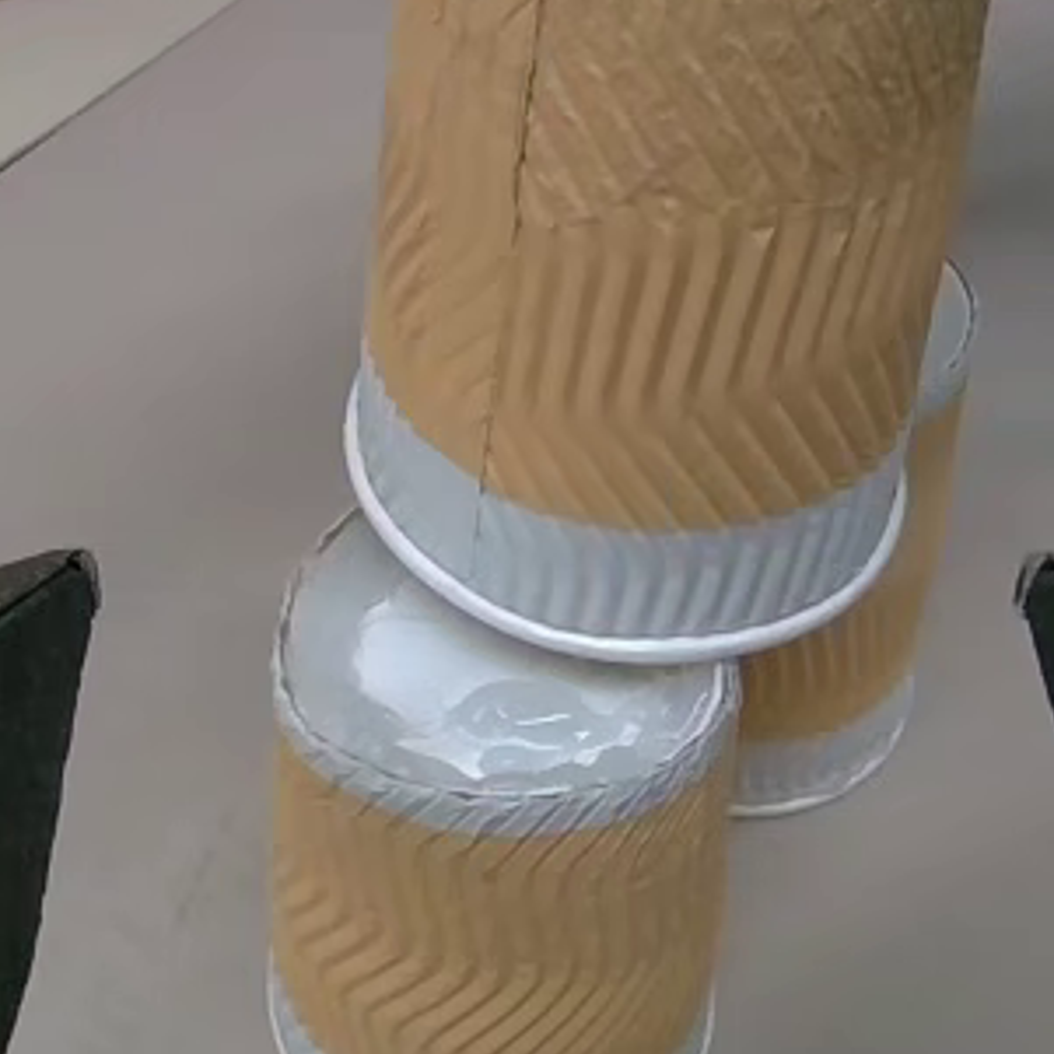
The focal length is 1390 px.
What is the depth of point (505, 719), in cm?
15.4
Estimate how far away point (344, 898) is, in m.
0.165
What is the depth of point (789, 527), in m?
0.145
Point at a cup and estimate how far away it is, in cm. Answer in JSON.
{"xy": [498, 838], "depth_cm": 14.9}
